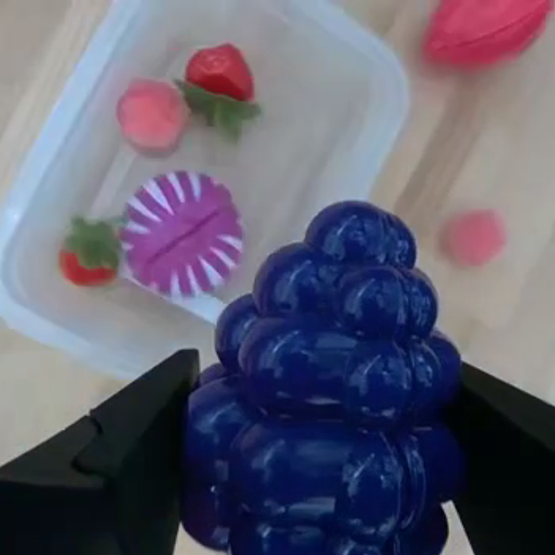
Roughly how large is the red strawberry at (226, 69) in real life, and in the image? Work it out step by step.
True size ≈ 2.7 cm
Endpoints: (192, 60), (251, 77)
Apparent size = √((251 − 192)² + (77 − 60)²) = 61 px
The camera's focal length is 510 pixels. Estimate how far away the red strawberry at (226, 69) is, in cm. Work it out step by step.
Distance from the camera = focal length × true size ÷ apparent size = 510 × 2.7 ÷ 61 = 22.6 cm
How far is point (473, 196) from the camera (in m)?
0.284
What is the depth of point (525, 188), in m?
0.291
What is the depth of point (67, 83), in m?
0.236
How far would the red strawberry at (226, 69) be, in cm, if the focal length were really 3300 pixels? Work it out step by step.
Distance from the camera = focal length × true size ÷ apparent size = 3300 × 2.7 ÷ 61 = 146.1 cm
